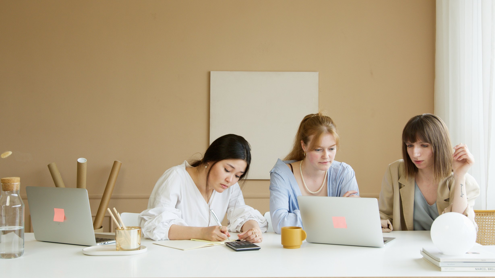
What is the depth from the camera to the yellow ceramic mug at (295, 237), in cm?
136.5
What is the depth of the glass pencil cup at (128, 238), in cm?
127.1
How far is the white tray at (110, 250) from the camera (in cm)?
126.5
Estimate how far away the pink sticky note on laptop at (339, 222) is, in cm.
137.1
